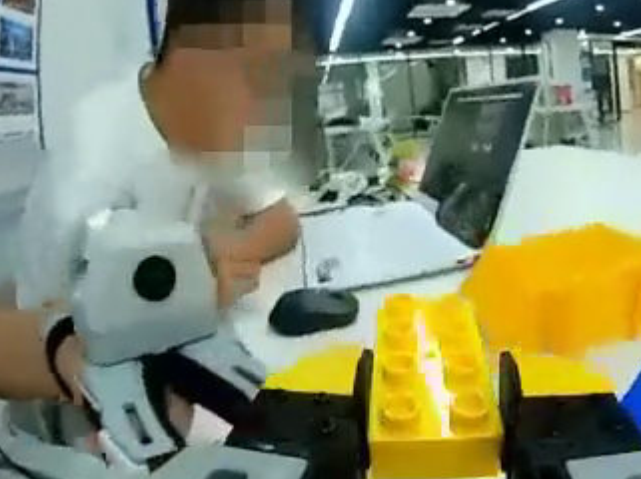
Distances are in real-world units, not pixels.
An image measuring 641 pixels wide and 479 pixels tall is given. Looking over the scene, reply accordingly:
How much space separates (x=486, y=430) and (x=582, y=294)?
0.26 meters

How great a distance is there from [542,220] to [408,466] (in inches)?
26.91

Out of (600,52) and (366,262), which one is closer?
(366,262)

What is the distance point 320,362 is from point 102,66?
287.2 cm

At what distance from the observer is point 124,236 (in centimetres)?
18.5

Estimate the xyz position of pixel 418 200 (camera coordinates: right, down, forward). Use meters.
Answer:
(0.196, -0.078, 0.829)

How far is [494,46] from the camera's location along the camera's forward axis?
15.266 feet

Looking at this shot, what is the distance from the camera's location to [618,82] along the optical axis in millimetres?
3868

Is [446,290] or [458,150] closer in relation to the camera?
[446,290]

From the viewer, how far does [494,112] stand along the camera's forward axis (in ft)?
1.92

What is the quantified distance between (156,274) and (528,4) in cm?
539.4

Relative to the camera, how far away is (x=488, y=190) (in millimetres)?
546

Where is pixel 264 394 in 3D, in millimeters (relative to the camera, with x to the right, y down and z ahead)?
(-14, 34, 87)

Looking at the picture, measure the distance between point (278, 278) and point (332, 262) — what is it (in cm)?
8.2

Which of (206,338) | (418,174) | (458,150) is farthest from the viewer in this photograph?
(418,174)

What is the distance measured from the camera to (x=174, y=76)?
46.2 centimetres

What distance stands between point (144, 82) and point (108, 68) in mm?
2430

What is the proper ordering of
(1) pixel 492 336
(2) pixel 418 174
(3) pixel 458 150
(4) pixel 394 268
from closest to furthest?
1. (1) pixel 492 336
2. (4) pixel 394 268
3. (3) pixel 458 150
4. (2) pixel 418 174

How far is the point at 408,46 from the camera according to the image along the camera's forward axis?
16.985 ft

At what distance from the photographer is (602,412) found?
66 millimetres

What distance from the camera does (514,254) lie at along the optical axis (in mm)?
377

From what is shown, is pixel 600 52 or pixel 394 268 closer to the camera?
pixel 394 268

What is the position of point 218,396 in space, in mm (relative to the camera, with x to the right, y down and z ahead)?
(-57, 82, 207)
